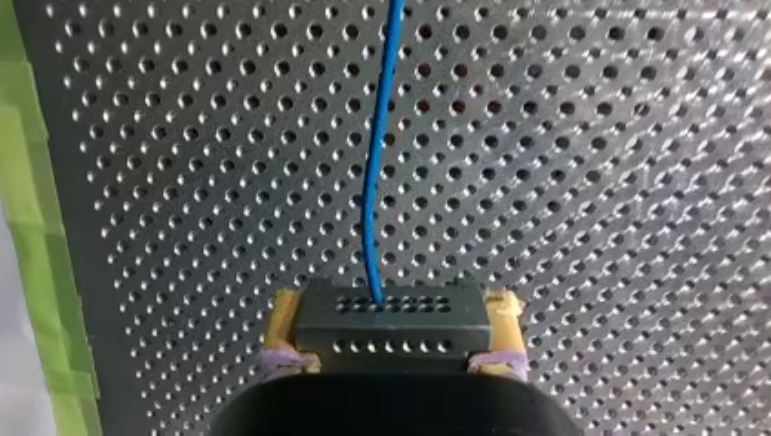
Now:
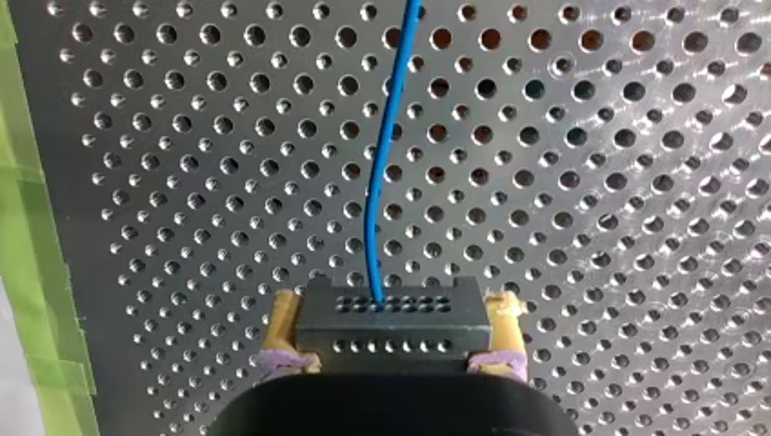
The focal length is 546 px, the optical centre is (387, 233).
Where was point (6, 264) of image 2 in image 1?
[30, 296]
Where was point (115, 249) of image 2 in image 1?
[118, 284]
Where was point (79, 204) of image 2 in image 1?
[90, 250]
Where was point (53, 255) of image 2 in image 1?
[69, 289]
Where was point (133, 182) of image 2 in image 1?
[133, 234]
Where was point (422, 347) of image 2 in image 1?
moved
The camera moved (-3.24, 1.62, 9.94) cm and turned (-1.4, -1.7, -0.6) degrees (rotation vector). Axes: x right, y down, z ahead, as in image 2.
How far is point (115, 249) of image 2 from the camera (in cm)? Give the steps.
Same point in image 1: (118, 284)
Lens distortion: small
Corrected for the turn = (118, 284) rotated by (1.4, 1.7, 0.6) degrees = (138, 267)
Disparity in x = 138 - 115 = 23 px
Pixels from centre = 138 - 387 = -249 px
Depth = (focal length * move right - pixels from centre * move ahead) / disparity = (546 * (-3.24) - (-249) * 9.94) / 23 = (-1769.04 - (-2475.06)) / 23 = 706.02 / 23 = 30.7 cm
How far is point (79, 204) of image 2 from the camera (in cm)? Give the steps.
Same point in image 1: (90, 250)
Lens distortion: small
Corrected for the turn = (90, 250) rotated by (1.4, 1.7, 0.6) degrees = (111, 234)
Disparity in x = 111 - 79 = 32 px
Pixels from centre = 111 - 387 = -276 px
Depth = (focal length * move right - pixels from centre * move ahead) / disparity = (546 * (-3.24) - (-276) * 9.94) / 32 = (-1769.04 - (-2743.44)) / 32 = 974.4 / 32 = 30.4 cm
